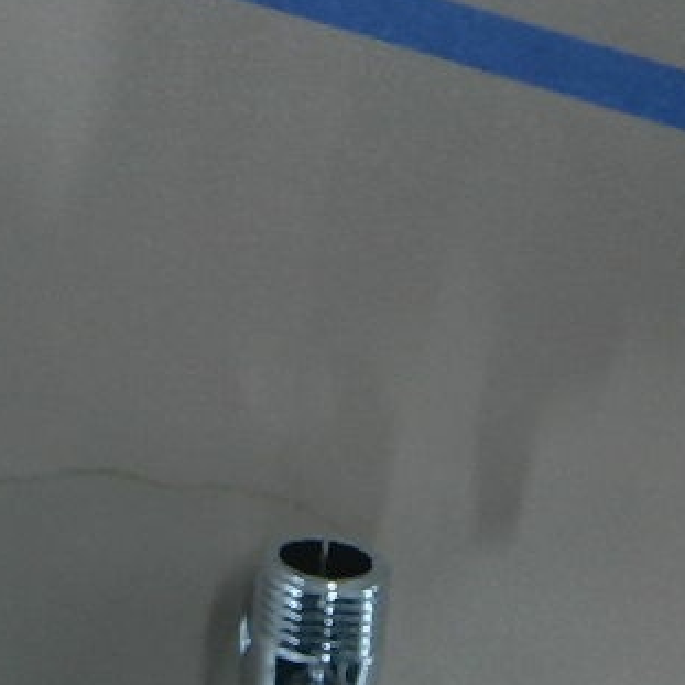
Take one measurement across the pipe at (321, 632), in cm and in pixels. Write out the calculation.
True size ~ 2.1 cm
Edge pixels: (240, 625), (376, 637)
Size in pixels = sqrt((376 - 240)**2 + (637 - 625)**2) = 137 px
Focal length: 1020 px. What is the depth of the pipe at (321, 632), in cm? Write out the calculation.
Distance = focal length * true size / size in pixels = 1020 * 2.1 / 137 = 15.6 cm
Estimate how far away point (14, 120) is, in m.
0.180
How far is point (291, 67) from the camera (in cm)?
17.9
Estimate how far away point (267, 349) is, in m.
0.184
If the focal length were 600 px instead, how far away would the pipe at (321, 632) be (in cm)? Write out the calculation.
Distance = focal length * true size / size in pixels = 600 * 2.1 / 137 = 9.2 cm
